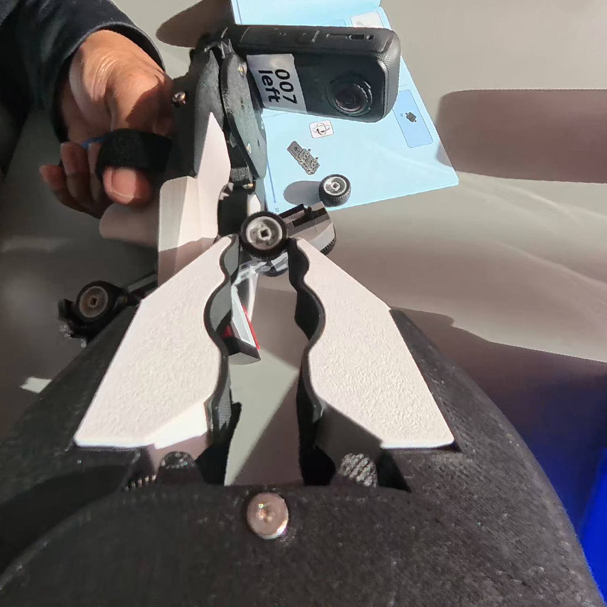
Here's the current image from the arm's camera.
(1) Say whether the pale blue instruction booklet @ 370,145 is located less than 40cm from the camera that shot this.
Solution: yes
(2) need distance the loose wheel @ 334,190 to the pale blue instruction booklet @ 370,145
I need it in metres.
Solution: 0.052m
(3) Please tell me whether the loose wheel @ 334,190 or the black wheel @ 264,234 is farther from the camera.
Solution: the loose wheel
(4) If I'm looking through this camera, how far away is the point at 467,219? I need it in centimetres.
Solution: 22.5cm
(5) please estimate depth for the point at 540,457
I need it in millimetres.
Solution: 182mm
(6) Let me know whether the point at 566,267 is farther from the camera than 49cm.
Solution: no
